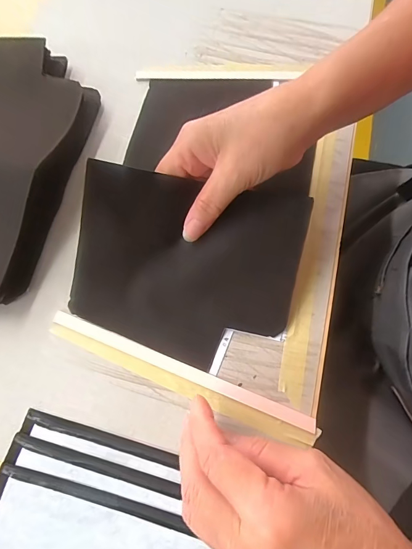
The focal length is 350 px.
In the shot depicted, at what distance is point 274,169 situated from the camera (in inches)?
9.67

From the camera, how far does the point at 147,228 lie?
0.270 meters

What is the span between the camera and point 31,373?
0.276 meters

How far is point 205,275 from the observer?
0.271 m

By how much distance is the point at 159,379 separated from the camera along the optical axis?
0.270 meters

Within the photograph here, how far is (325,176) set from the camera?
12.36 inches

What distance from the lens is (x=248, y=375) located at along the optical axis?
26.8 cm

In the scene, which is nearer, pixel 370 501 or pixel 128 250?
pixel 370 501

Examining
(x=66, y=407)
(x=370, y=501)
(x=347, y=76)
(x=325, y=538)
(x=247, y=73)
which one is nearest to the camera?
(x=325, y=538)

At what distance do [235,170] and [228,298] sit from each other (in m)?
0.095

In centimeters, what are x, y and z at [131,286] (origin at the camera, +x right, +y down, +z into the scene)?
(-6.0, 1.0, 27.8)

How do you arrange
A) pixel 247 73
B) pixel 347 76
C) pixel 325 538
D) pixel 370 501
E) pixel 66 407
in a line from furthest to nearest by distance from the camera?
1. pixel 247 73
2. pixel 66 407
3. pixel 347 76
4. pixel 370 501
5. pixel 325 538

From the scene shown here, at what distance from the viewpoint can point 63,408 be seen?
0.266 metres

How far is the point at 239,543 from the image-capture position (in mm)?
173

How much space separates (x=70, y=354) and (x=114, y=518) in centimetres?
12.0

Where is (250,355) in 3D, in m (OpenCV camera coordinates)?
(0.034, 0.063, 0.273)

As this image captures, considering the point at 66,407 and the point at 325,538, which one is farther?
the point at 66,407

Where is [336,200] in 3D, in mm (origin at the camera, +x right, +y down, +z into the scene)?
(115, -65, 308)

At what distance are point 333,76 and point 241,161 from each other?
3.23 inches

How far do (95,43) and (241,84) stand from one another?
16.4 centimetres

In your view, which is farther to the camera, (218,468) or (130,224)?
(130,224)

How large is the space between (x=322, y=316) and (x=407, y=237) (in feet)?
0.518

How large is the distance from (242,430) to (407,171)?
390 mm
